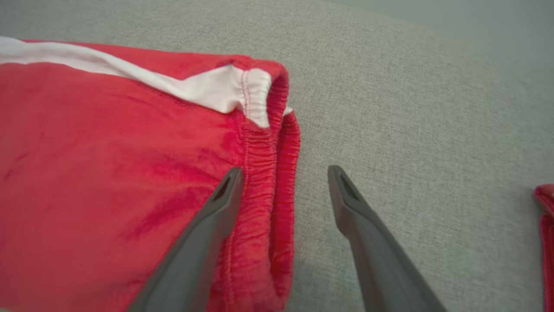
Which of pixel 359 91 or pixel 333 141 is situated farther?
pixel 359 91

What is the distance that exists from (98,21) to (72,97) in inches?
4.47

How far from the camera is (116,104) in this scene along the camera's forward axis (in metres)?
0.128

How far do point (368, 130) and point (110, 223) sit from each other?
0.526 feet

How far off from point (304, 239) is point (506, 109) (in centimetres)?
20.3

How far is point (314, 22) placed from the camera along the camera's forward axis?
0.207 metres

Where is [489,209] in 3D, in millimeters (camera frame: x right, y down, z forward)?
(134, 34, 128)

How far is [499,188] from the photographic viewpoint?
0.135 meters

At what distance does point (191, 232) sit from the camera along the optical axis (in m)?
0.070

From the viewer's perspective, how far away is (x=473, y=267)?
114 millimetres

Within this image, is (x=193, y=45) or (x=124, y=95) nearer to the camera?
(x=124, y=95)

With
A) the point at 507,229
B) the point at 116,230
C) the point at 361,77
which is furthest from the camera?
the point at 361,77

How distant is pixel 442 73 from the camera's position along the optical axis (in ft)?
0.602

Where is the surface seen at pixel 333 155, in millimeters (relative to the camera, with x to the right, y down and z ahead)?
(37, 0, 137)

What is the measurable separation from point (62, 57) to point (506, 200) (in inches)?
12.15

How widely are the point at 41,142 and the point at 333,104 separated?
0.185m

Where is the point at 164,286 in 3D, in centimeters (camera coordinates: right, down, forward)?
(-2.9, 3.4, 5.5)

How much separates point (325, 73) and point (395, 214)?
0.115m

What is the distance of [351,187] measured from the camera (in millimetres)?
90

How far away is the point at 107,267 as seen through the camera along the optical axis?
9.3 centimetres

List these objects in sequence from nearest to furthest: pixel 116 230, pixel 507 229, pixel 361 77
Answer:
pixel 116 230 < pixel 507 229 < pixel 361 77

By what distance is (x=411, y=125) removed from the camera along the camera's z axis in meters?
0.153

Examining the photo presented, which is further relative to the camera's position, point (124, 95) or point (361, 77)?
point (361, 77)
